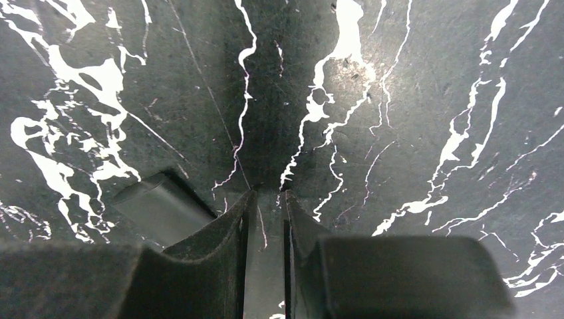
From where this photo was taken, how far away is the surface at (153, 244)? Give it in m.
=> 0.185
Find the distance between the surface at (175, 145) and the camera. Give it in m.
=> 0.137
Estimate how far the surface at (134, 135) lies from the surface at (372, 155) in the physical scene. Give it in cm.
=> 11.2
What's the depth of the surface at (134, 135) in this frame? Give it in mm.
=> 134
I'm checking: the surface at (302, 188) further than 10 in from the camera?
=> no
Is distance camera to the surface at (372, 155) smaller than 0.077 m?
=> no
